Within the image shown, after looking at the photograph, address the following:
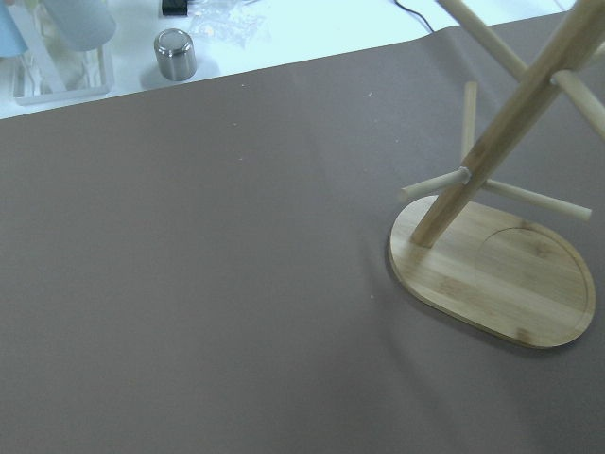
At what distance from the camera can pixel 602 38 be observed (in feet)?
0.748

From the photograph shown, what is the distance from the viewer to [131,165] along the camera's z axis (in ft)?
1.584

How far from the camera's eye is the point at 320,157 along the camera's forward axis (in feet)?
1.671

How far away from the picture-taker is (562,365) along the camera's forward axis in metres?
0.423

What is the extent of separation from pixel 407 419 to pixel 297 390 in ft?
0.331

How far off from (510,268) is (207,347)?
0.315 m

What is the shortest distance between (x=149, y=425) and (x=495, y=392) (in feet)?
1.017

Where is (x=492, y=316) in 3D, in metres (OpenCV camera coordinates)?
(0.185, 0.085, 0.430)

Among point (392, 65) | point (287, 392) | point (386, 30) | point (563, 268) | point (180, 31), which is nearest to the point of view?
point (287, 392)

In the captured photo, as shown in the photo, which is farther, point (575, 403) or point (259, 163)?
point (259, 163)

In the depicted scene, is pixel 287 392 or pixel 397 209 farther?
pixel 397 209

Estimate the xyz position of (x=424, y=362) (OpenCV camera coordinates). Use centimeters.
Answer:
(11.4, 12.5, 41.3)

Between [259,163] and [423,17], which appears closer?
[259,163]

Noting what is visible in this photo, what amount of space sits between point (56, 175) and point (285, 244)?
25.7 cm

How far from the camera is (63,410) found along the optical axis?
0.369 meters

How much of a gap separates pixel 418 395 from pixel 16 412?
1.133 feet

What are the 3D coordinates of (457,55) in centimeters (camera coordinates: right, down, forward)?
(21.1, -23.9, 60.2)

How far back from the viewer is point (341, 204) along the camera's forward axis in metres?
0.483

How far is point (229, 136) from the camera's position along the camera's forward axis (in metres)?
0.512

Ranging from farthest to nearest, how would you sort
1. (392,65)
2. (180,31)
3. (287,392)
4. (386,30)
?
(386,30), (180,31), (392,65), (287,392)

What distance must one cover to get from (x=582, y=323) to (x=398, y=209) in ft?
0.701

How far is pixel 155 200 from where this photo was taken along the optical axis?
0.467 meters

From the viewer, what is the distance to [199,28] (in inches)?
28.61
